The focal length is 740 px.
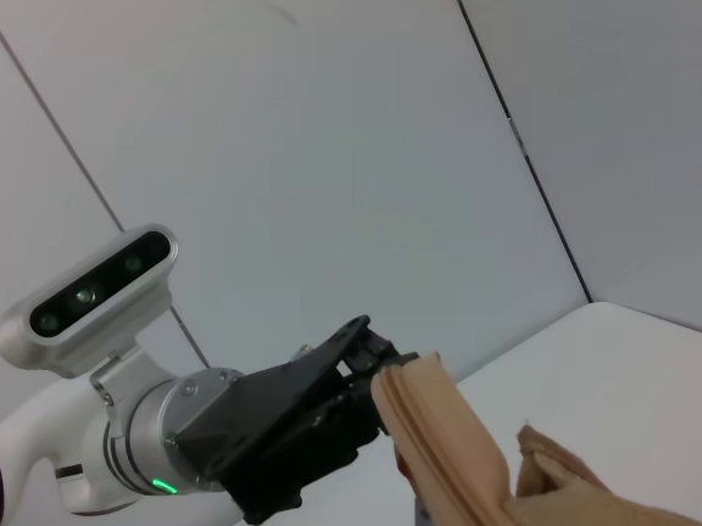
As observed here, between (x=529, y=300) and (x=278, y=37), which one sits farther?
(x=529, y=300)

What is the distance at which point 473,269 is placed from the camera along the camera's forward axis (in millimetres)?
802

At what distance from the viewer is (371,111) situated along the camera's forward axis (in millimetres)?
748

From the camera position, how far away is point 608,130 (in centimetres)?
64.8

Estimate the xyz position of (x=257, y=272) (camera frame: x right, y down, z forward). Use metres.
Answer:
(-0.094, 0.009, 0.744)

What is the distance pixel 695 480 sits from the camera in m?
0.517

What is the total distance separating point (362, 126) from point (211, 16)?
0.580 ft

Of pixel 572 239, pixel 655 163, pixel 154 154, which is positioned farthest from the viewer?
pixel 572 239

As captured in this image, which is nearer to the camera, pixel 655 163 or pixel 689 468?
pixel 689 468

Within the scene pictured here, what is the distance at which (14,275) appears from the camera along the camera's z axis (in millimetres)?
684

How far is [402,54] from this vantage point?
747 millimetres

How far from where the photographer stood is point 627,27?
561mm

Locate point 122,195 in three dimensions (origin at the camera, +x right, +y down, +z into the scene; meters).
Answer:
(-0.215, -0.064, 0.698)

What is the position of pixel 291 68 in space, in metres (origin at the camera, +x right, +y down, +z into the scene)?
(-0.057, -0.189, 0.721)

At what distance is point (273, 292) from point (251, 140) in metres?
0.154

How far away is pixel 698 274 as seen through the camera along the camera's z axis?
632 millimetres

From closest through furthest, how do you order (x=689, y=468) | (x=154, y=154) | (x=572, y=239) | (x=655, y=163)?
(x=689, y=468) < (x=655, y=163) < (x=154, y=154) < (x=572, y=239)

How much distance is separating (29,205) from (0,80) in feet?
0.364

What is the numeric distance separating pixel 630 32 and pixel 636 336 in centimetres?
29.6

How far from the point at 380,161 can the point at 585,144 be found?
0.653ft

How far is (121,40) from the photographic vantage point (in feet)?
2.225

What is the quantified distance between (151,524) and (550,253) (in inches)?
20.01
